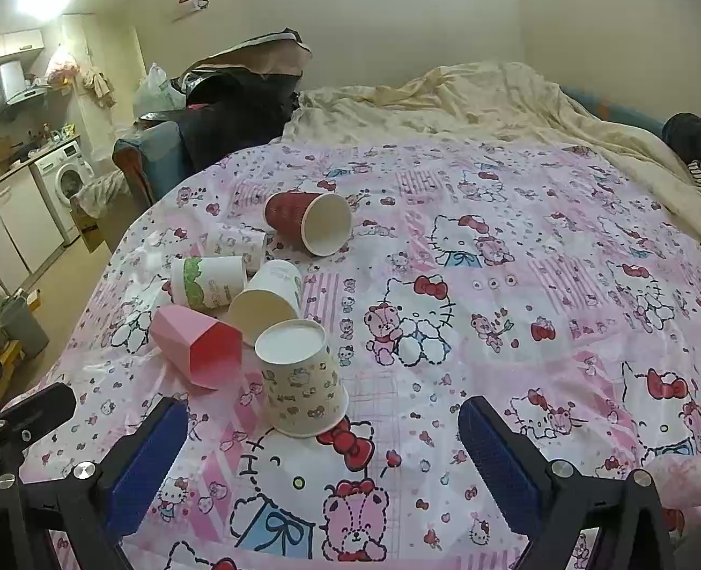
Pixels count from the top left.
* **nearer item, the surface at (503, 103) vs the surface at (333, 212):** The surface at (333, 212).
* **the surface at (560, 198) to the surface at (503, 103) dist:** 92.7 centimeters.
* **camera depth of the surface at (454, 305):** 35.3 centimeters.
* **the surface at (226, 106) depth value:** 95.6 centimeters.
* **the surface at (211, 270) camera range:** 34.4 centimeters.
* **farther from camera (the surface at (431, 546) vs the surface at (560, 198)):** The surface at (560, 198).
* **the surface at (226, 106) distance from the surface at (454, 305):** 102.6 centimeters.
